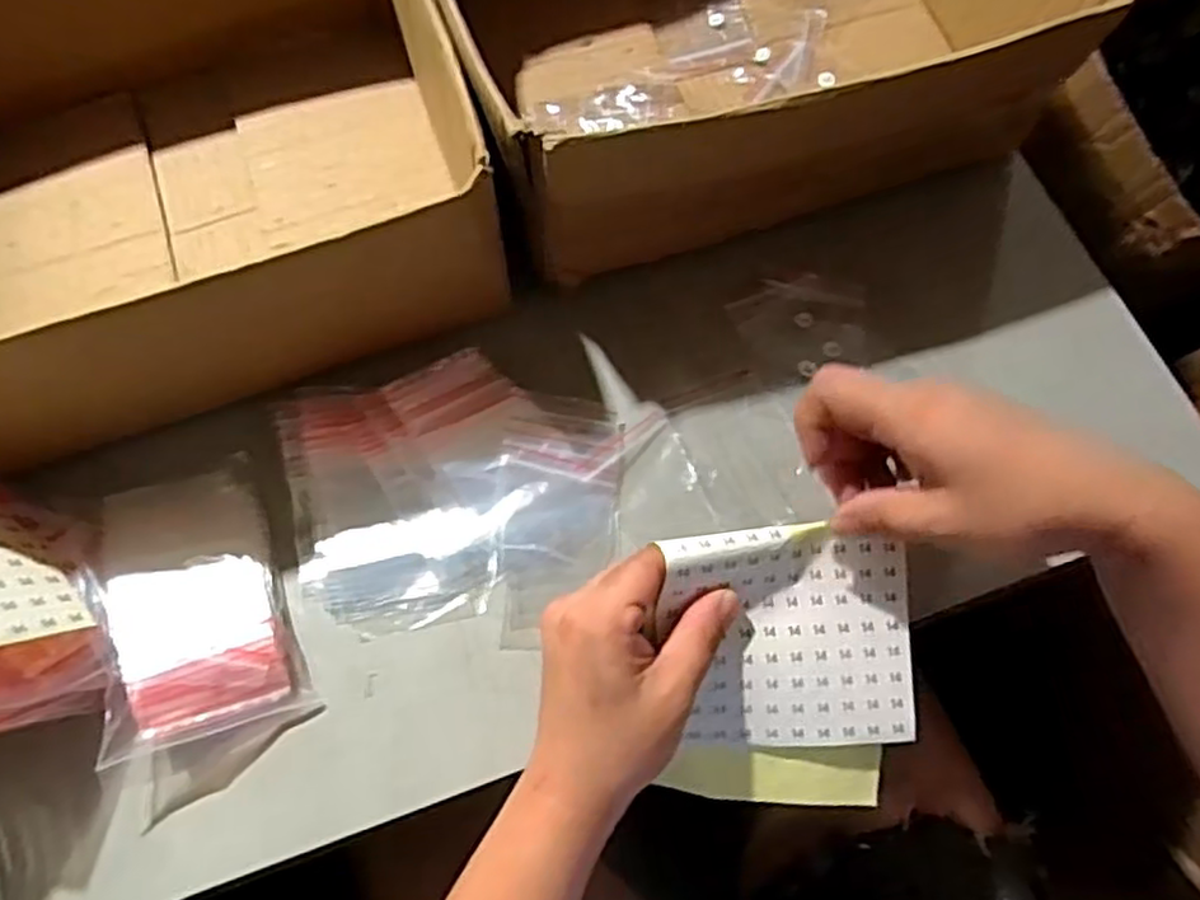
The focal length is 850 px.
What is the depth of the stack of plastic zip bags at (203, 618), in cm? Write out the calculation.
Edge pixels: (139, 487), (205, 738)
True span ≈ 12.8 cm
Span in pixels = √((205 - 139)² + (738 - 487)²) = 260 px
Distance = focal length · true span / span in pixels = 850 · 12.8 / 260 = 41.8 cm
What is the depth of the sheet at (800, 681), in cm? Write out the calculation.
Edge pixels: (784, 524), (786, 805)
True span ≈ 13.0 cm
Span in pixels = √((786 - 784)² + (805 - 524)²) = 281 px
Distance = focal length · true span / span in pixels = 850 · 13.0 / 281 = 39.3 cm
